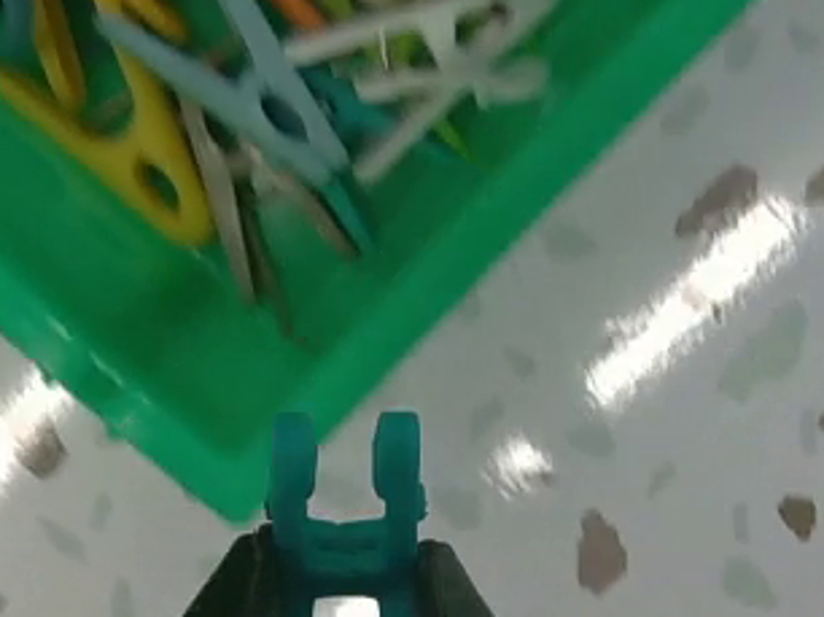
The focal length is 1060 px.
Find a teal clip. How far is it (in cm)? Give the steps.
Location: (327, 559)
Edge pixels: (278, 552), (416, 552)
Size in pixels = 416 - 278 = 138 px
True size ≈ 1.8 cm
Distance from the camera = focal length · true size / size in pixels = 1060 · 1.8 / 138 = 13.8 cm
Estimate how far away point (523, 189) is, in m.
0.163
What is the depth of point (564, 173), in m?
0.162
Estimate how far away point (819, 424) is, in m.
0.253
